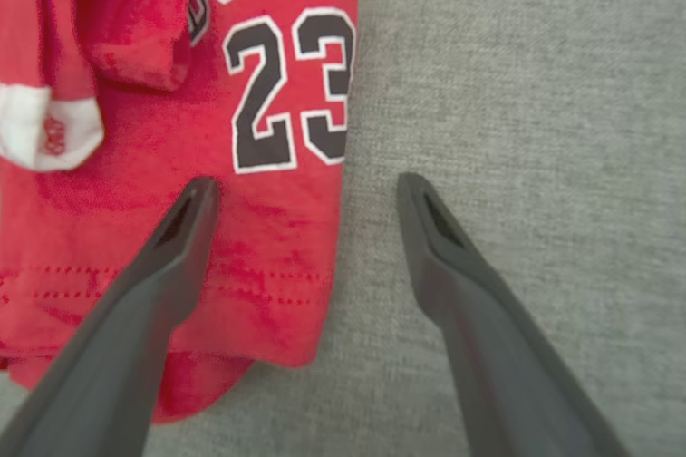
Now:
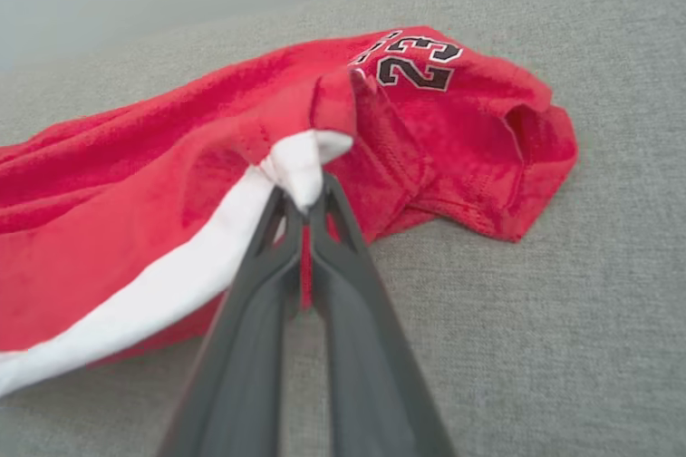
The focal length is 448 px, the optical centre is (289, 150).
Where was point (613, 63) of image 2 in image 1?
out of view
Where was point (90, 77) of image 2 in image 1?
out of view
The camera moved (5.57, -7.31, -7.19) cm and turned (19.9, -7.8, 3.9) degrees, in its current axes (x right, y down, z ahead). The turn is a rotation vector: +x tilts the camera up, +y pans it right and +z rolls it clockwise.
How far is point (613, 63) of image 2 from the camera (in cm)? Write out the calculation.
Same point in image 1: out of view, so can't triangulate
Depth by eye ≈ 21.9 cm
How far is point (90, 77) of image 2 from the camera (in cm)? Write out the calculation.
Same point in image 1: out of view, so can't triangulate
Depth by eye ≈ 41.3 cm
